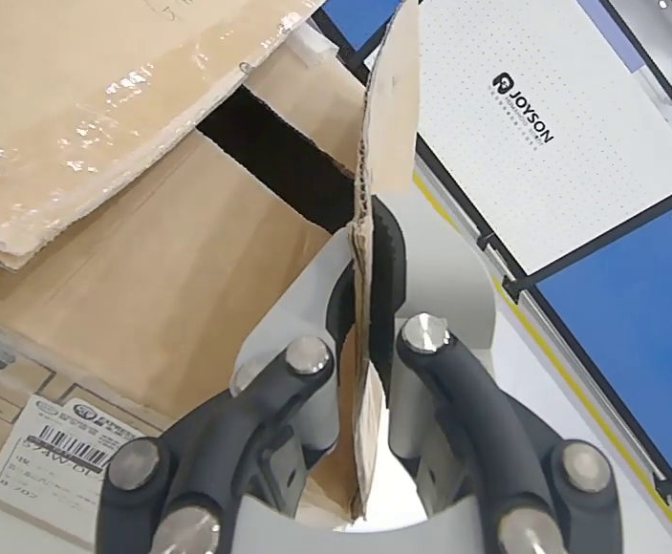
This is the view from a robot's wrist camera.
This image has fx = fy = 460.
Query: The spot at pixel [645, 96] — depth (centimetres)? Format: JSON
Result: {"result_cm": 184.3}
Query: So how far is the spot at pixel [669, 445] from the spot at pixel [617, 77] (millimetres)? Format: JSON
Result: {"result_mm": 1957}
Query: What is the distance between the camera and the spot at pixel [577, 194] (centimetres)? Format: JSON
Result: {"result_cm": 214.5}
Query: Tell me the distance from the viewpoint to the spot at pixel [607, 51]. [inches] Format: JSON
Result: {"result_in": 72.2}
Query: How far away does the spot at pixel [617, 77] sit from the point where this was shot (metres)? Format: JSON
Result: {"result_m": 1.858}
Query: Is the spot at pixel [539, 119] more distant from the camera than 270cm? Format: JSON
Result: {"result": false}
